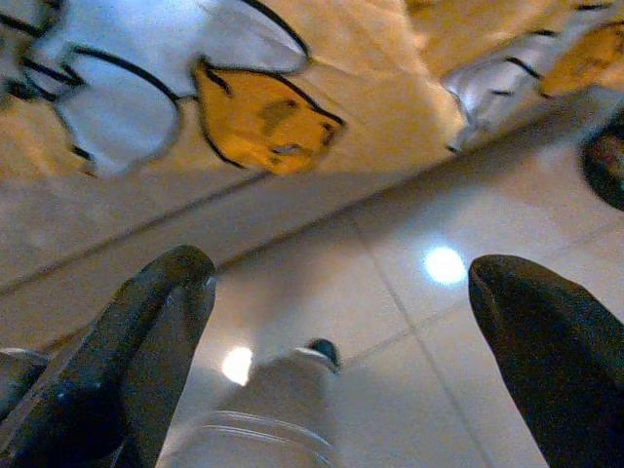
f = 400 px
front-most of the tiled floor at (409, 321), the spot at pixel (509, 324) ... The spot at pixel (509, 324).
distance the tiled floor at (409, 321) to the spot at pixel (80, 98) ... 573 millimetres.
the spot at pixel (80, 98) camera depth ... 288 millimetres.
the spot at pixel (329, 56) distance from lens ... 318 millimetres.
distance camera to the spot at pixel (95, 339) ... 63 millimetres.
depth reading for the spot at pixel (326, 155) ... 430 millimetres.
